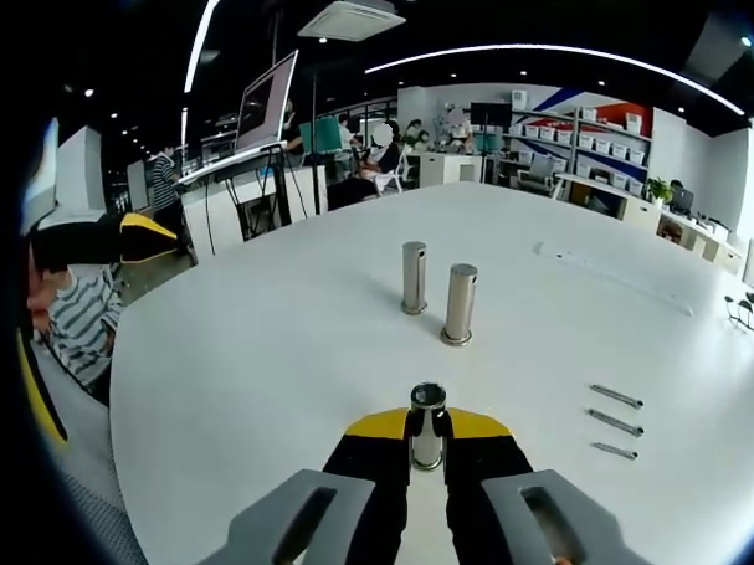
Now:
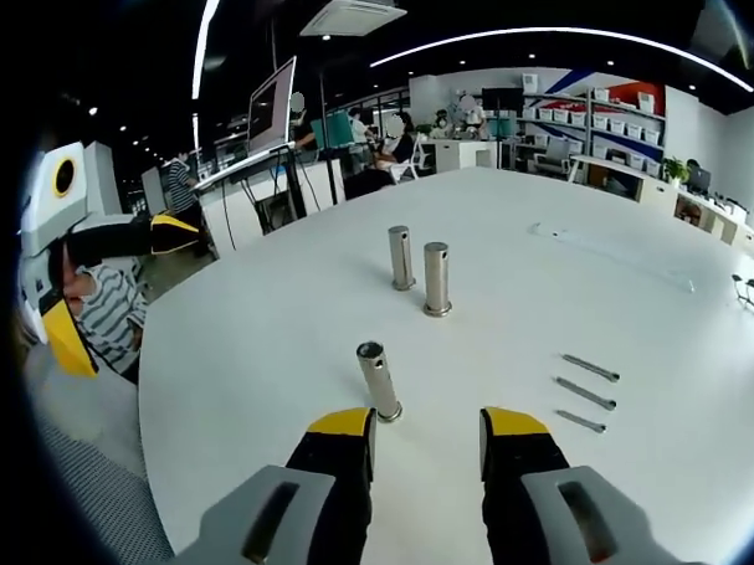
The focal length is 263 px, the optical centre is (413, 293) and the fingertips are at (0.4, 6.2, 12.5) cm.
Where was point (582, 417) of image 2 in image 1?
[616, 447]
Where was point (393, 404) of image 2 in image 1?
[430, 451]
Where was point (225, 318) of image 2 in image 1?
[208, 335]
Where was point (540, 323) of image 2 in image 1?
[563, 352]
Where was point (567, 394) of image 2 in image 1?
[599, 425]
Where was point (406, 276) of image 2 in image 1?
[418, 298]
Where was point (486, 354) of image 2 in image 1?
[515, 387]
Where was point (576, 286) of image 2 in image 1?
[590, 311]
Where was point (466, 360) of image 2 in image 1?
[495, 395]
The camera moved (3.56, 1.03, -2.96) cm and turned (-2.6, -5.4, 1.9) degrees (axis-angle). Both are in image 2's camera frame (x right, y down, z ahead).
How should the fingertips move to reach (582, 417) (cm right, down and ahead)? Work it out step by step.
In image 1: (616, 447)
Lens distortion: too large to triangulate
Estimated depth ≈ 13.6 cm
Right of the camera ≈ 11.4 cm
Down from the camera ≈ 8.3 cm
Offset = (right, down, depth) - fingertips = (11.4, 8.3, 13.6) - (0.4, 6.2, 12.5) = (11.0, 2.1, 1.1) cm
Between the fingers? no
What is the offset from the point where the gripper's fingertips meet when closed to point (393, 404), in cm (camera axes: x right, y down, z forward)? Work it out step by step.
In image 1: (430, 451)
Lens distortion: noticeable, but triangulation still works here
Corrected for the turn = (430, 451) rotated by (2.6, 5.4, -1.9) degrees = (459, 436)
Parallax in x = 459 - 393 = 66 px
Pixels from centre = 459 - 413 = 46 px
Depth = (focal length × move right - pixels from centre × move ahead) / parallax = (263 × 3.56 - 46 × (-2.96)) / 66 = (936.28 - (-136.16)) / 66 = 1072.44 / 66 = 16.2 cm
Right of the camera ≈ -1.4 cm
Down from the camera ≈ 7.3 cm
Offset = (right, down, depth) - fingertips = (-1.4, 7.3, 16.2) - (0.4, 6.2, 12.5) = (-1.8, 1.1, 3.7) cm
Between the fingers? no
